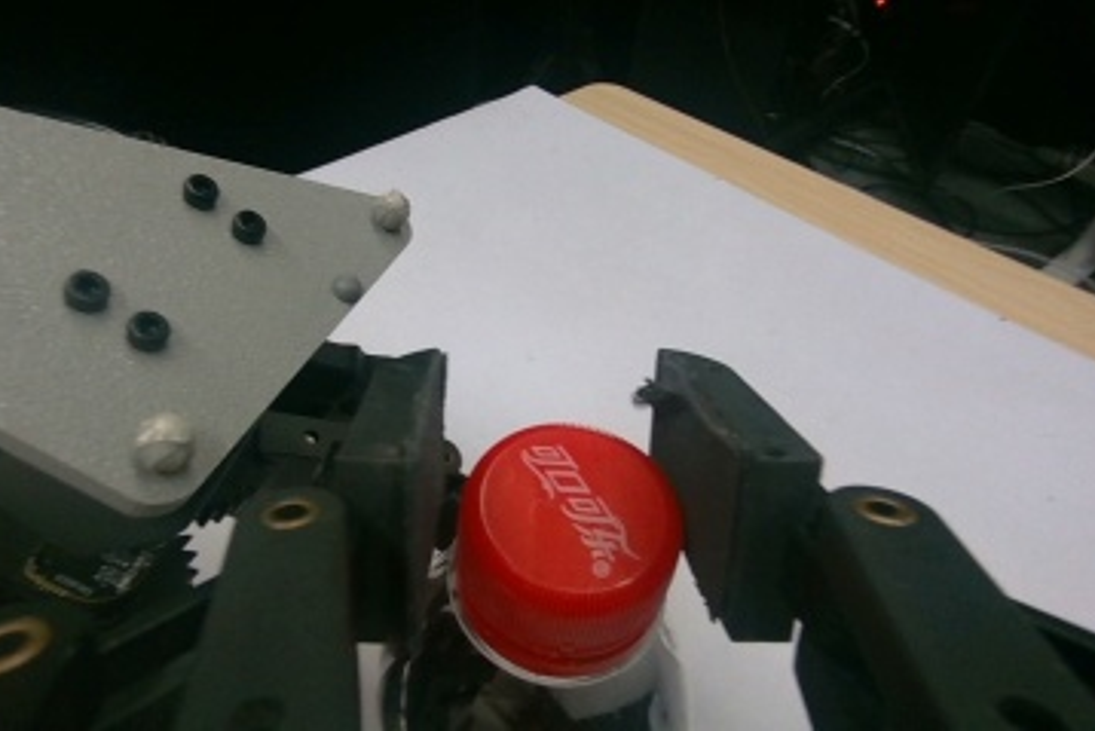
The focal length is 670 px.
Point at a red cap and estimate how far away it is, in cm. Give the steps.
Position in the image: (567, 542)
Endpoints: (537, 684), (592, 430)
Size in pixels = √((592 - 537)² + (684 - 430)²) = 260 px
Real size ≈ 3.3 cm
Distance = focal length × real size / size in pixels = 670 × 3.3 / 260 = 8.5 cm
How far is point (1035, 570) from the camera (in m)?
0.269
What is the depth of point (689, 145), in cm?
54.6
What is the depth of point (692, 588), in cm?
26.7
